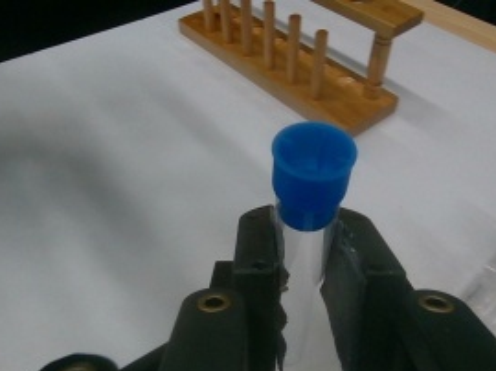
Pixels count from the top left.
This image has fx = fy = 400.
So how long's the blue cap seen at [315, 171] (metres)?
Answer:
0.019
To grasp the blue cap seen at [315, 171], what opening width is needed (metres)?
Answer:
0.012
